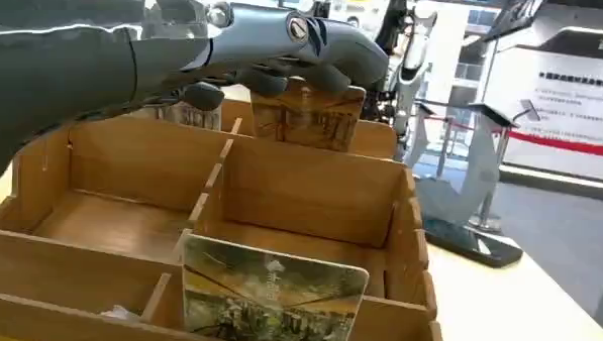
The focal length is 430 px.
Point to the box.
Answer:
(91, 279)

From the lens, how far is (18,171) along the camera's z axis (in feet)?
0.665

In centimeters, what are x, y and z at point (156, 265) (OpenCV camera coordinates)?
(-5.5, 3.6, 15.8)

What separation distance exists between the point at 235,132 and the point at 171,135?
0.118ft

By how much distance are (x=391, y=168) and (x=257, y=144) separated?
7.4cm

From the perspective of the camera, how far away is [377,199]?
0.793 ft

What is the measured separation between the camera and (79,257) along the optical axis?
0.158 m

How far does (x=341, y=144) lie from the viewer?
232mm

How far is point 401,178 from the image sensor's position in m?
0.237

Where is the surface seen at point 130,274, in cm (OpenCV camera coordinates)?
(-6.5, 4.0, 15.9)

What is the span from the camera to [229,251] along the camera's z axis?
4.77 inches

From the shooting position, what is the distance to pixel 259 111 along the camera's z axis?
22.1 cm

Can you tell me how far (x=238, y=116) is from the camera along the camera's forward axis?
0.851 ft
